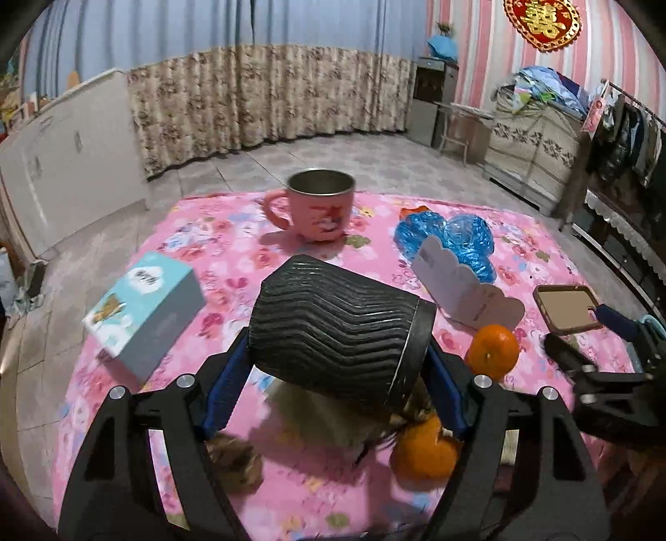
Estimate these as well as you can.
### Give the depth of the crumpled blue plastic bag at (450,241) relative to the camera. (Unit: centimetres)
25.3cm.

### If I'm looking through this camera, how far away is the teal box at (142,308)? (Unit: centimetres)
16.2cm.

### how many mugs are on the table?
There is one mug on the table.

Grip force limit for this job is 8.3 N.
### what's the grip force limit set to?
8.3 N

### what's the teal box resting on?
a pink floral tablecloth

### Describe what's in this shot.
A black gripper holds a ridged black cylinder over a pink floral table with a mug, a teal box, blue plastic and orange fruit, in a room with curtains and a clothes rack.

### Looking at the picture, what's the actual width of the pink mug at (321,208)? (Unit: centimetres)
9.9cm.

